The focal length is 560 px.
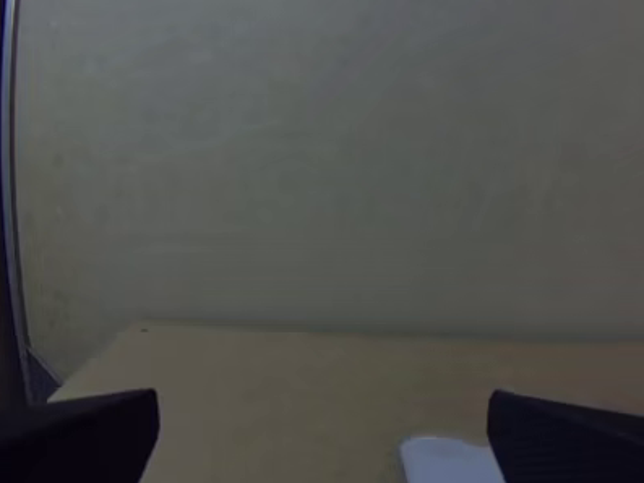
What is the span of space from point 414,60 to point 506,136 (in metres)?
0.120

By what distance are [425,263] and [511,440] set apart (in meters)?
0.485

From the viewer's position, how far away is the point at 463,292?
0.573 m

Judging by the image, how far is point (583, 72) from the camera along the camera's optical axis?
0.520 metres

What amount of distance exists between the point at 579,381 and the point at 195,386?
1.019 ft

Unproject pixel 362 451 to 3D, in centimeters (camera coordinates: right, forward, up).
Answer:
(2.5, 32.7, -12.9)

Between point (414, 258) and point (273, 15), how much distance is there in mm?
285

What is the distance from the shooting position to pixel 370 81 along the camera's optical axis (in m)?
0.537

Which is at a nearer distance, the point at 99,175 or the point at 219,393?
the point at 219,393

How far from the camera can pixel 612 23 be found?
0.506 meters

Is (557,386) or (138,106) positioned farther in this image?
(138,106)

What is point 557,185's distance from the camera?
54.5cm

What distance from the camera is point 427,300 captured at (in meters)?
0.577

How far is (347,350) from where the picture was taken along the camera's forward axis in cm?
47.0

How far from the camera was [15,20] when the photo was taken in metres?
0.532

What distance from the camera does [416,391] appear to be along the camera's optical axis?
405 mm

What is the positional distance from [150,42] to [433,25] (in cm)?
28.7

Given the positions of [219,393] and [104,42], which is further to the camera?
[104,42]

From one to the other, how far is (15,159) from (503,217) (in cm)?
54.1

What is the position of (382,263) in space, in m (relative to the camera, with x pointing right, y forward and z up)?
(0.061, 0.574, -0.022)

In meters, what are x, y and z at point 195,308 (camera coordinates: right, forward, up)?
(-0.137, 0.596, -0.073)
